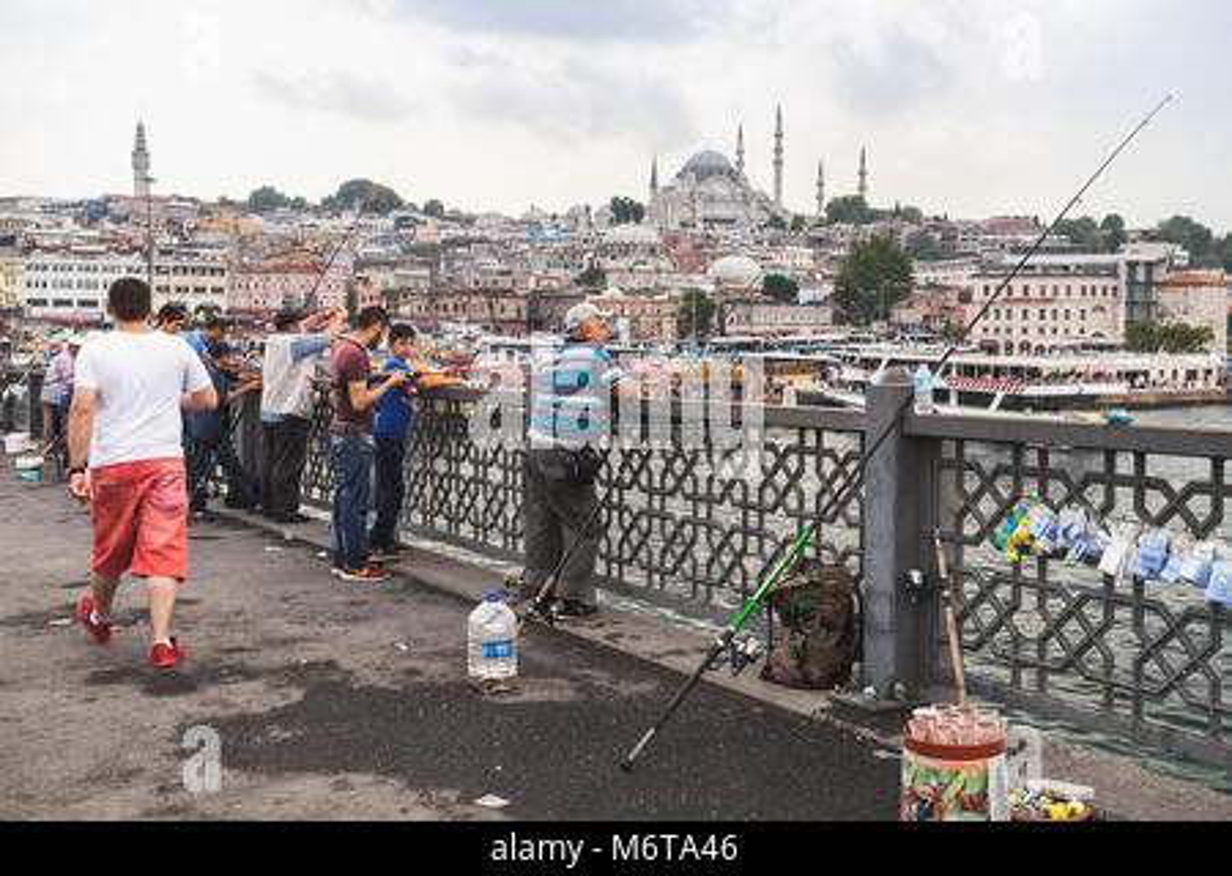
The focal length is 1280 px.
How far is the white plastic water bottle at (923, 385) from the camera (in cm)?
420.7
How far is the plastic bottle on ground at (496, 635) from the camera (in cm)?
448.8
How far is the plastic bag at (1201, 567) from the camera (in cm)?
343.4
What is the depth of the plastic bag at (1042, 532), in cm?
382.6
